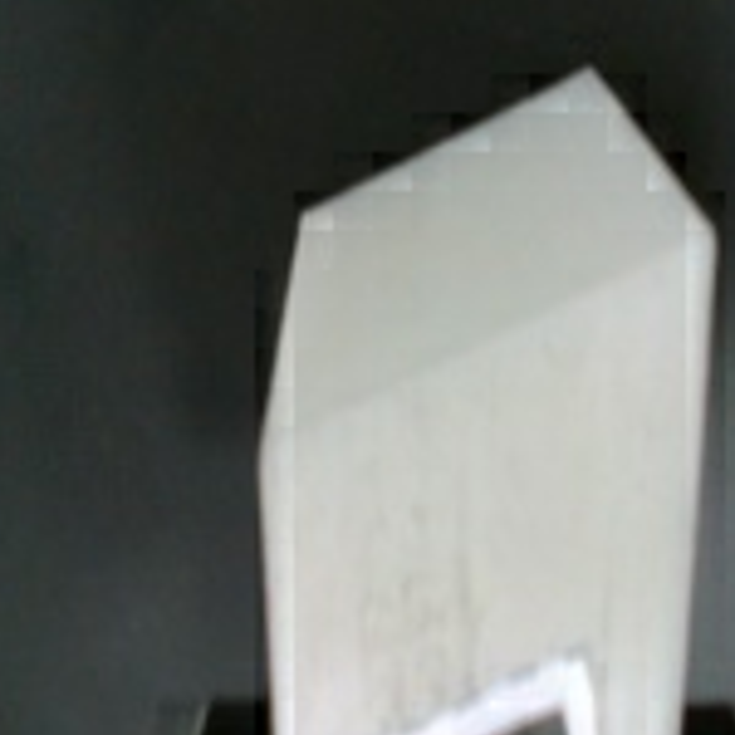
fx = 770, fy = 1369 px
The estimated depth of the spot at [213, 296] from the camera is 9.6 cm.
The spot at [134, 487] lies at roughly 10.2 cm from the camera.
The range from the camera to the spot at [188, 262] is 9.5 cm.
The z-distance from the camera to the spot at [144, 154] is 9.2 cm.
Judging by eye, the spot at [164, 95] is 9.0 cm from the camera.
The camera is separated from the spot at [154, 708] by 11.0 cm.
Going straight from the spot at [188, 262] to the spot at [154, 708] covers 3.7 cm.
